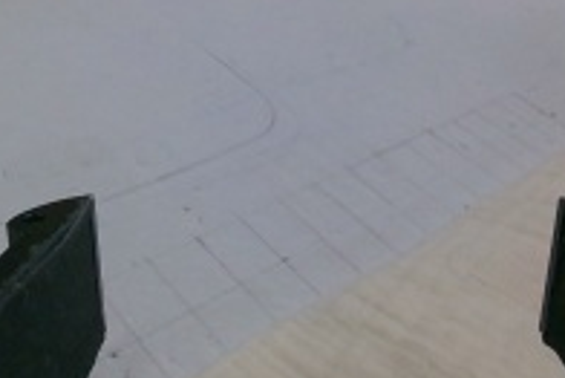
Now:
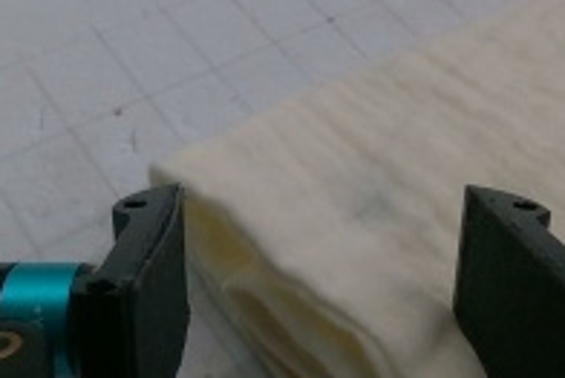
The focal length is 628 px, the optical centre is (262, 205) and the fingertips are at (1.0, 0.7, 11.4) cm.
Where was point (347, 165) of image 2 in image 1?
out of view
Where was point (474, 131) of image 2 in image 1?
[399, 356]
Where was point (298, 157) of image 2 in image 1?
out of view
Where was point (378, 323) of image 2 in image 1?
out of view
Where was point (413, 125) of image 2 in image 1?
[351, 354]
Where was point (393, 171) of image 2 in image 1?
out of view
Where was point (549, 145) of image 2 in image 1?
[459, 363]
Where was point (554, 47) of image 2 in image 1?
[458, 282]
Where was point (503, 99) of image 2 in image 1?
[420, 328]
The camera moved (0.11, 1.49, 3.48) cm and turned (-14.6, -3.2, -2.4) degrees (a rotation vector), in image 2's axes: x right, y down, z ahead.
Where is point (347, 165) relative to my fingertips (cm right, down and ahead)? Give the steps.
Match in image 1: out of view, so can't triangulate
Depth by eye: about 10.9 cm
Right of the camera = (x - centre x) * depth / focal length = (347 - 262) * 10.9 / 628 = 1.5 cm
Down from the camera = (y - centre y) * depth / focal length = (165 - 205) * 10.9 / 628 = -0.7 cm
Offset = (right, down, depth) - fingertips = (1.5, -0.7, 10.9) - (1.0, 0.7, 11.4) = (0.5, -1.4, -0.5) cm
Between the fingers? maybe
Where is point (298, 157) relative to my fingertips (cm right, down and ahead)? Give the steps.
Match in image 1: out of view, so can't triangulate
Depth by eye: about 10.8 cm
Right of the camera = (x - centre x) * depth / focal length = (298 - 262) * 10.8 / 628 = 0.6 cm
Down from the camera = (y - centre y) * depth / focal length = (157 - 205) * 10.8 / 628 = -0.8 cm
Offset = (right, down, depth) - fingertips = (0.6, -0.8, 10.8) - (1.0, 0.7, 11.4) = (-0.4, -1.5, -0.6) cm
Between the fingers? maybe
